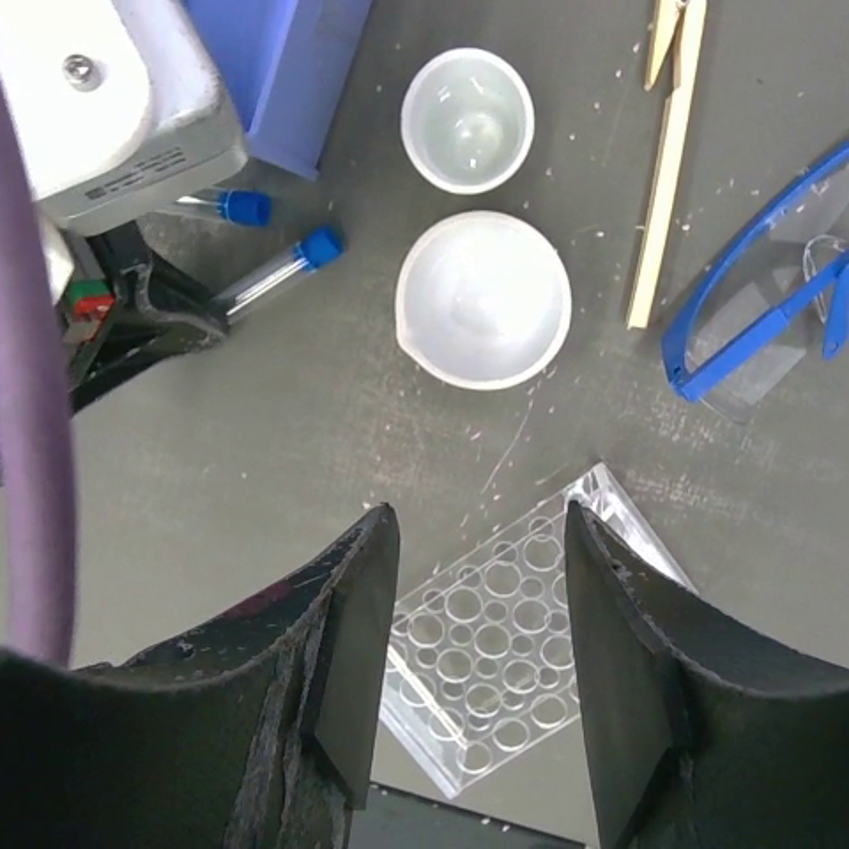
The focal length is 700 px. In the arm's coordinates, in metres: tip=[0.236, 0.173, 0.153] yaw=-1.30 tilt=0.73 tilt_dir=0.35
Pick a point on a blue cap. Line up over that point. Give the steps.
Blue cap: pixel (241, 207)
Where the gripper would land: (509, 428)
Offset right in the picture ≈ -0.104 m
Offset up in the picture ≈ 0.087 m
Picture right, in the arm's axes = (cos(yaw), sin(yaw)) = (cos(-1.30), sin(-1.30)) = (0.267, -0.964)
Picture up, in the arm's axes = (-sin(yaw), cos(yaw)) = (0.964, 0.267)
Move = offset right × picture right + offset up × picture up = -0.104 × (0.267, -0.964) + 0.087 × (0.964, 0.267) = (0.056, 0.123) m
Goal = tip + move = (0.236, 0.173) + (0.056, 0.123) = (0.292, 0.296) m
Distance to move = √(0.056² + 0.123²) = 0.135 m
Lined up already (within 0.02 m)? 0.135 ≥ 0.02, so no
